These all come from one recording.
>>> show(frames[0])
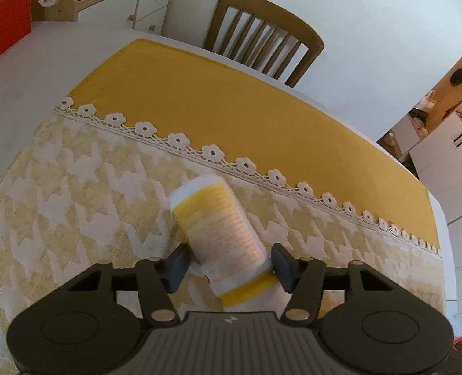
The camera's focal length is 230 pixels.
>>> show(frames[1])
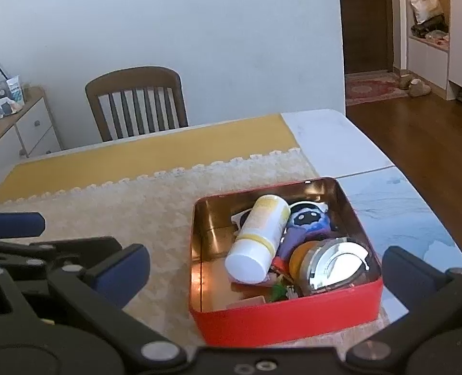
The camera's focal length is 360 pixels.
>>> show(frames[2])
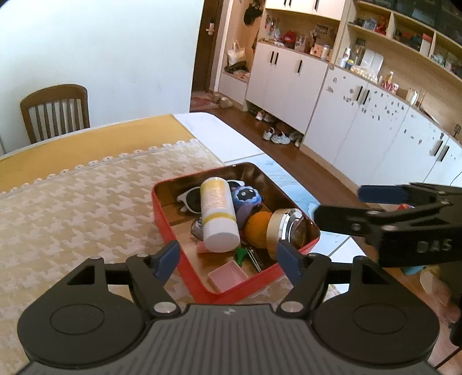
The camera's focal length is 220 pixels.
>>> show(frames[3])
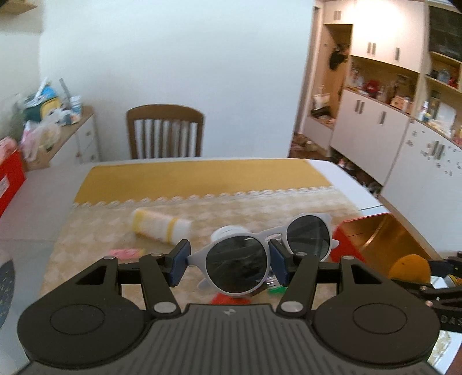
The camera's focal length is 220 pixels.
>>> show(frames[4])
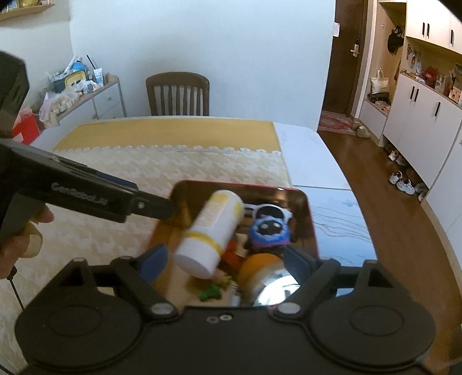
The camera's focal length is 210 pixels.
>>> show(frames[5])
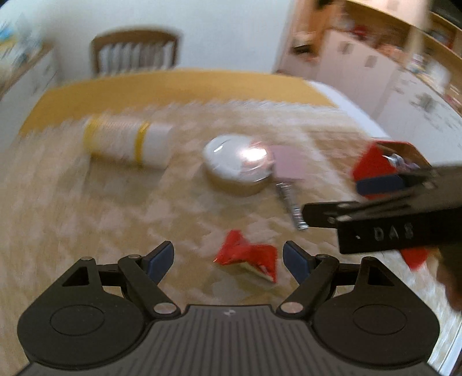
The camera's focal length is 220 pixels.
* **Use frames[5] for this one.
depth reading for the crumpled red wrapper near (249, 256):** 6.2 inches
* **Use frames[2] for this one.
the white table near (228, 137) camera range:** 22.2 inches
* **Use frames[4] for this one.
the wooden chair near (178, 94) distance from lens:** 44.6 inches
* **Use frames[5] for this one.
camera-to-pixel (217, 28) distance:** 35.2 inches
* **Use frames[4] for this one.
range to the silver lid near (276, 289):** 6.8 inches
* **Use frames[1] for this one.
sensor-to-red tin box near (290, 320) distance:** 11.9 inches
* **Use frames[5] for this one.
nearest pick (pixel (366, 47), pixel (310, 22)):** pixel (366, 47)
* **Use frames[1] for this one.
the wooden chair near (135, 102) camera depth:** 53.8 inches
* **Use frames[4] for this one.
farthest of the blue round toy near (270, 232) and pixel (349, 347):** the blue round toy near (270, 232)
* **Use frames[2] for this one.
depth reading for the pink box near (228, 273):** 10.2 inches
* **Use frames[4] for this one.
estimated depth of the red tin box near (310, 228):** 9.3 inches
